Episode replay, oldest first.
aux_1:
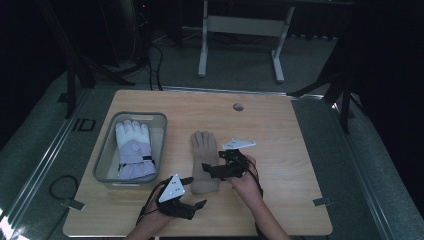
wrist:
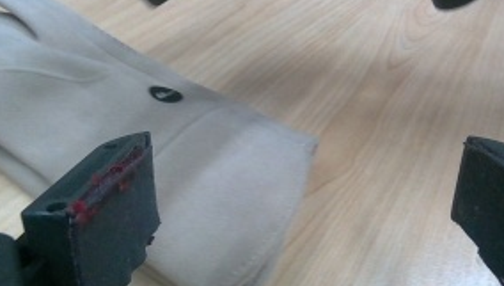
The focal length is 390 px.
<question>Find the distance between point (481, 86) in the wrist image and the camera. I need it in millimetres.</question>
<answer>Roughly 239mm.</answer>
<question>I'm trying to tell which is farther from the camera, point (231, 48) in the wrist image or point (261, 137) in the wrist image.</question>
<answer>Point (231, 48) in the wrist image.</answer>
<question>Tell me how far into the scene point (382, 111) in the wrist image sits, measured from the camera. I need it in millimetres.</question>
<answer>Roughly 218mm.</answer>
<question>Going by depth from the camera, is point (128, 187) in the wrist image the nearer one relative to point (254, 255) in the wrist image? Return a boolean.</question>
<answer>True</answer>
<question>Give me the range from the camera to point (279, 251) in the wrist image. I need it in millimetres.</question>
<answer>Roughly 152mm.</answer>
